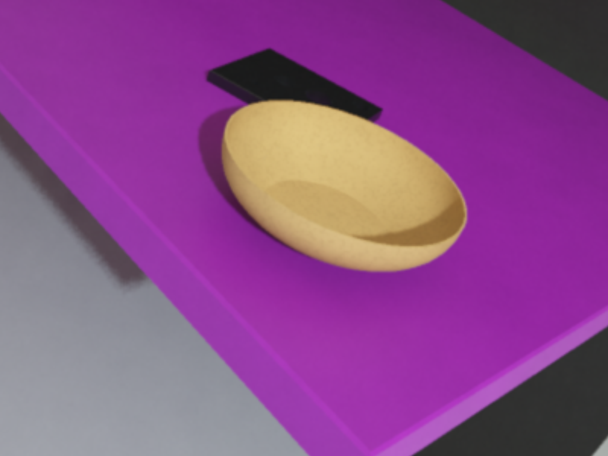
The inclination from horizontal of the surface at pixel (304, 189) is 0°.
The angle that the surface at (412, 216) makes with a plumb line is 54°.
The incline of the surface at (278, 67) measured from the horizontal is 0°.
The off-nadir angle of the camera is 59°.
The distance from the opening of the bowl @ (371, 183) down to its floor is 3.7cm.
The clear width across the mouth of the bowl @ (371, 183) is 14.1cm.
